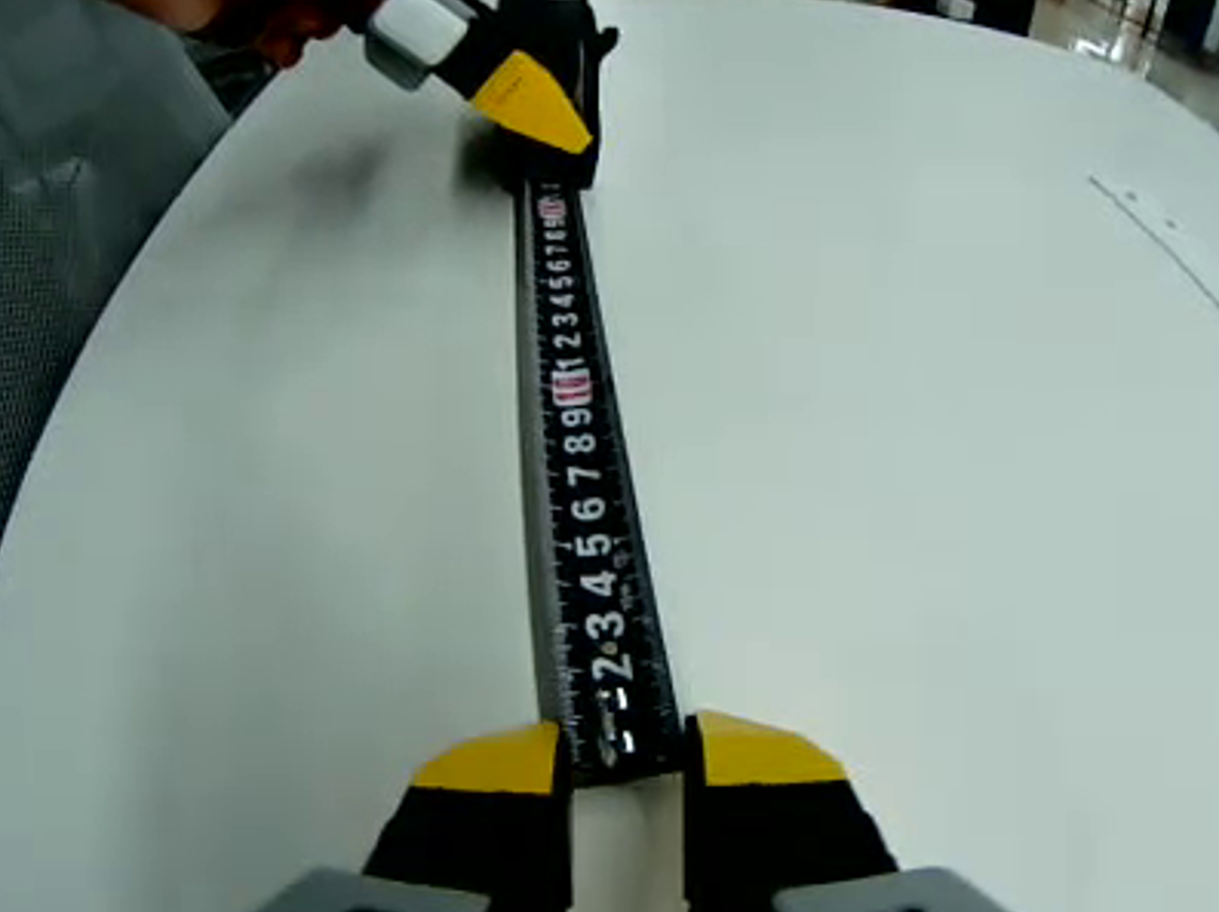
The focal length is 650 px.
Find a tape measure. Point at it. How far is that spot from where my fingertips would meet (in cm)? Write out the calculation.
Where the fingertips would meet: pixel (656, 710), depth ≈ 12.5 cm
Tape measure: pixel (600, 631), depth ≈ 13.0 cm
Forward = object depth - fingertip depth = 13.0 - 12.5 = 0.5 cm
Right of the fingertips ≈ -1.2 cm
Down from the fingertips ≈ -1.7 cm
Straight-line distance = √(forward² + right² + down²) = √(0.5² + (-1.2)² + (-1.7)²) = 2.1 cm
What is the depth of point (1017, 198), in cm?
31.0
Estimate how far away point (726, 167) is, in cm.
30.0
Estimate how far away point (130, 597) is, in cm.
14.0
